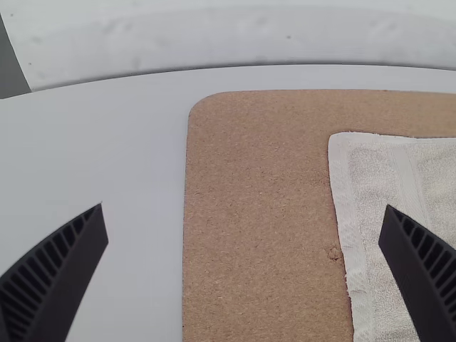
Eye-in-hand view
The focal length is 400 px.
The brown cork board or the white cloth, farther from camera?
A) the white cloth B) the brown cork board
A) the white cloth
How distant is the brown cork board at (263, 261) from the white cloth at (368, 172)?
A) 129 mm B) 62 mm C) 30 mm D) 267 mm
A) 129 mm
